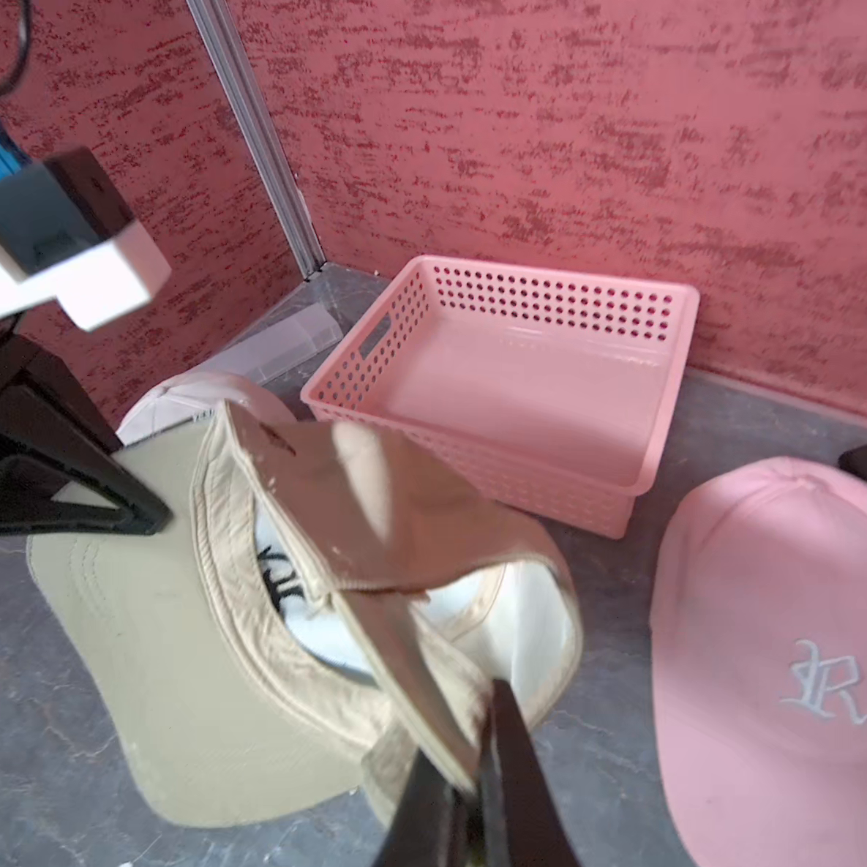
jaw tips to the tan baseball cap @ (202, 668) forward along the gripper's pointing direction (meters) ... 0.107
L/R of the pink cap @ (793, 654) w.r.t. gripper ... right
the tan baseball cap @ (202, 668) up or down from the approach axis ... down
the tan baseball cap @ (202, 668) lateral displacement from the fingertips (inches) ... 5.3 to the left
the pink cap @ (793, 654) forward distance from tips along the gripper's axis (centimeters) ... 13.8
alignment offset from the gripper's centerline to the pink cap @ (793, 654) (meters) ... 0.185 to the right, 0.146 down
